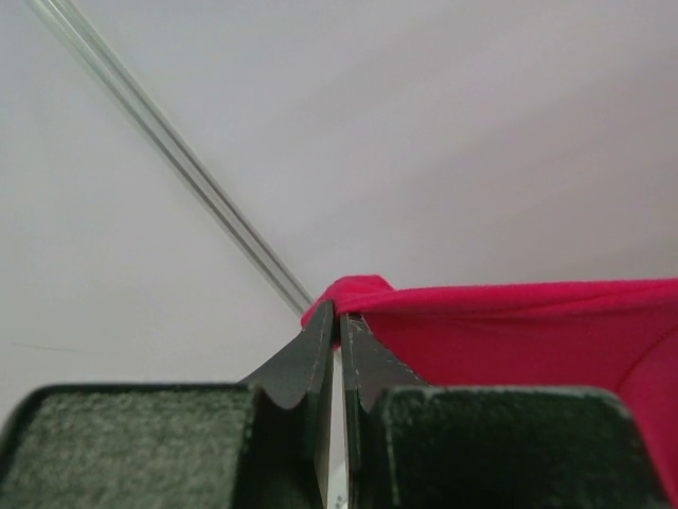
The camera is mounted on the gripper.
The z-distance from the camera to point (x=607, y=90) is 45.9 cm.
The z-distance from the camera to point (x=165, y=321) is 49.7 cm.
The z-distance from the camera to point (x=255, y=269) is 66.4 cm.
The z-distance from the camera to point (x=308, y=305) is 72.6 cm.
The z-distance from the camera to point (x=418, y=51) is 47.5 cm.
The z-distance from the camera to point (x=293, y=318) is 70.3 cm.
